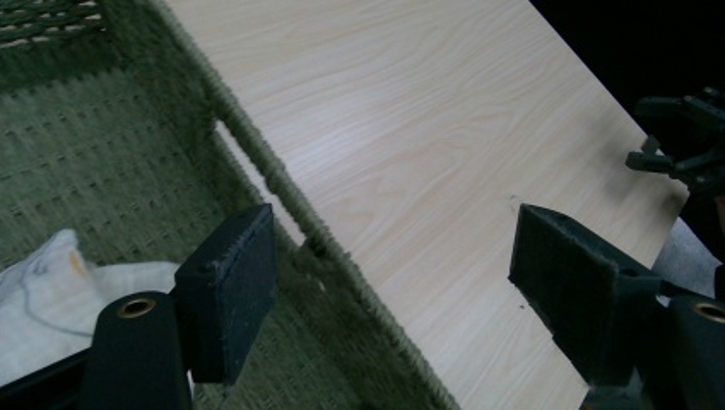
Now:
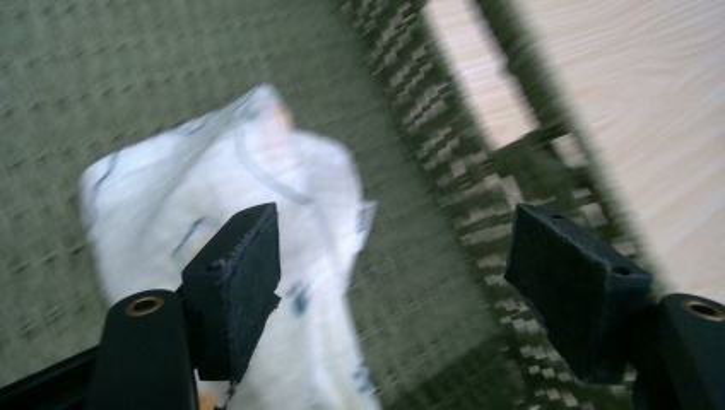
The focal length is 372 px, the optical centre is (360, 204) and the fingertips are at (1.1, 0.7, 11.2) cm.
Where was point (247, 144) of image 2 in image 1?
[39, 299]
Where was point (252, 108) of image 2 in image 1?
[44, 261]
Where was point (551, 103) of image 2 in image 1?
[304, 219]
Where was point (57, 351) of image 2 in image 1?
out of view
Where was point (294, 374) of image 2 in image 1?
out of view
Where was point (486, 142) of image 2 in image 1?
[290, 245]
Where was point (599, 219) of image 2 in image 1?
[364, 314]
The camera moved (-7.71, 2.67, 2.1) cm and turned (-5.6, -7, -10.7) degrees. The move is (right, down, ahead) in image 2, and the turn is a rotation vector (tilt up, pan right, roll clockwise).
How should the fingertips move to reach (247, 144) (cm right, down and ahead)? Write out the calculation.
In image 1: (39, 299)
Lens distortion: small
Without the rotation = (39, 299) rotated by (5.6, 7, 10.7) degrees = (107, 204)
Parallax in x = 107 − 247 = -140 px
Pixels from centre = 107 − 360 = -253 px
Depth = (focal length × move right − pixels from centre × move ahead) / parallax = (372 × (-7.71) − (-253) × 2.1) / (-140) = (-2868.12 − (-531.3)) / (-140) = -2336.82 / (-140) = 16.7 cm
Right of the camera = (x − centre x) × depth / focal length = (247 − 360) × 16.7 / 372 = -5.1 cm
Down from the camera = (y − centre y) × depth / focal length = (144 − 204) × 16.7 / 372 = -2.7 cm
From the fingertips = (right, down, depth) − fingertips = (-5.1, -2.7, 16.7) − (1.1, 0.7, 11.2) = (-6.2, -3.4, 5.5) cm
Between the fingers? no
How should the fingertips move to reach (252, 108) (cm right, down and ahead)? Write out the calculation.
In image 1: (44, 261)
Lens distortion: small
Without the rotation = (44, 261) rotated by (5.6, 7, 10.7) degrees = (114, 171)
Parallax in x = 114 − 252 = -138 px
Pixels from centre = 114 − 360 = -246 px
Depth = (focal length × move right − pixels from centre × move ahead) / parallax = (372 × (-7.71) − (-246) × 2.1) / (-138) = (-2868.12 − (-516.6)) / (-138) = -2351.52 / (-138) = 17.0 cm
Right of the camera = (x − centre x) × depth / focal length = (252 − 360) × 17.0 / 372 = -4.9 cm
Down from the camera = (y − centre y) × depth / focal length = (108 − 204) × 17.0 / 372 = -4.4 cm
From the fingertips = (right, down, depth) − fingertips = (-4.9, -4.4, 17.0) − (1.1, 0.7, 11.2) = (-6.0, -5.1, 5.8) cm
Between the fingers? no
